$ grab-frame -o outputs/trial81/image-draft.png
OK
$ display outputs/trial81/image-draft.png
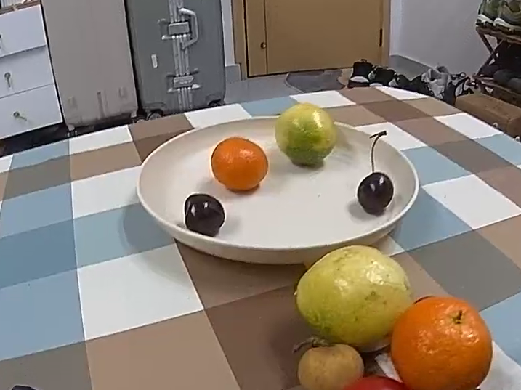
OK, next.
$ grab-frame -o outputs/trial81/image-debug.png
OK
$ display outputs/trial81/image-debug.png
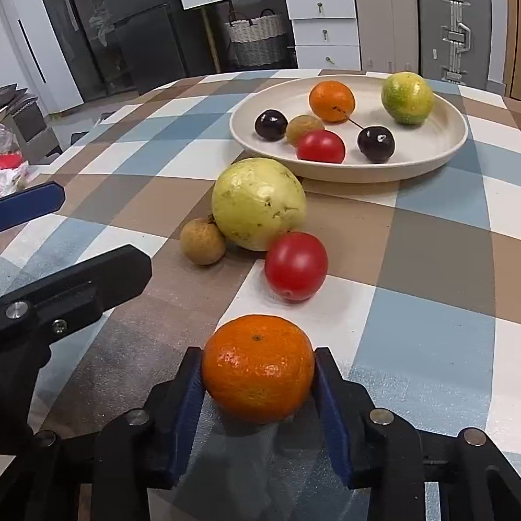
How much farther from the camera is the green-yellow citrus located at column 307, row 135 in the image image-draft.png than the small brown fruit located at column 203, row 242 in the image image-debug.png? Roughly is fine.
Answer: 22 cm.
